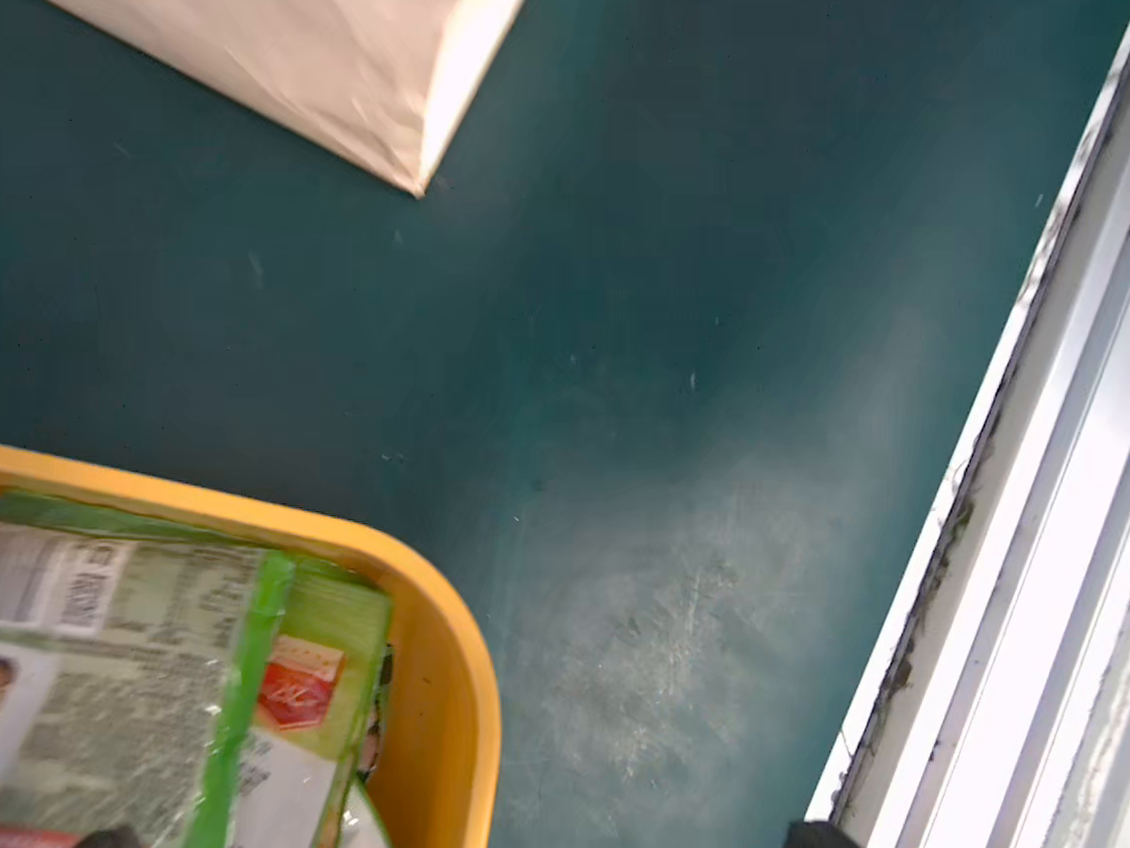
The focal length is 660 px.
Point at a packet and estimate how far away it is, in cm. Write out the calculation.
Pixel: (323, 670)
Opposite edges: (240, 777), (341, 804)
Apparent span = √((341 - 240)² + (804 - 777)²) = 105 px
Actual span ≈ 2.6 cm
Depth = focal length · actual span / apparent span = 660 · 2.6 / 105 = 16.3 cm
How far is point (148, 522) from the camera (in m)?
0.18
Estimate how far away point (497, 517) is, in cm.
23.5
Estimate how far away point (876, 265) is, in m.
0.25
